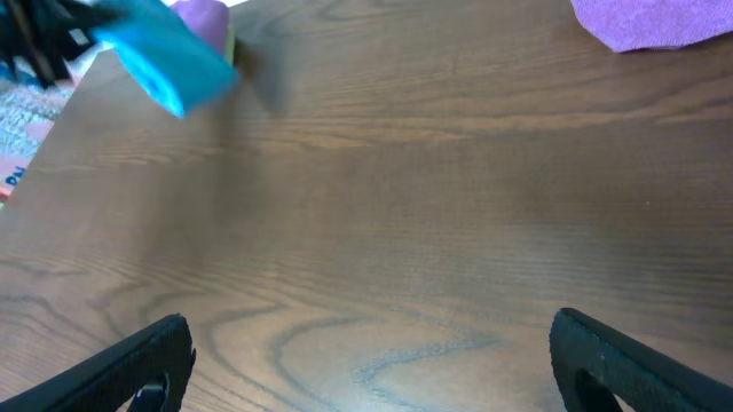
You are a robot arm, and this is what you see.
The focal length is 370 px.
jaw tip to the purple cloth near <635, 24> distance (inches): 14.0
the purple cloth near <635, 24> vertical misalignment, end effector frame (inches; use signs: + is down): -3.2
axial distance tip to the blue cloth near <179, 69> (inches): 13.8
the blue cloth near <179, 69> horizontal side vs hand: left
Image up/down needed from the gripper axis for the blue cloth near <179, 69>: up
